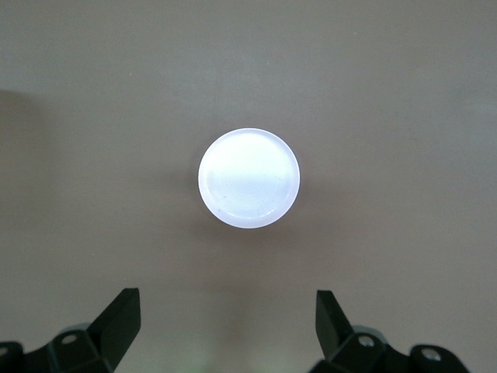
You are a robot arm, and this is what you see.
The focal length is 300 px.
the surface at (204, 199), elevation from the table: 17 millimeters
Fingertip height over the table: 406 millimeters
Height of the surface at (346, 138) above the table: 0 millimeters
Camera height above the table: 556 millimeters
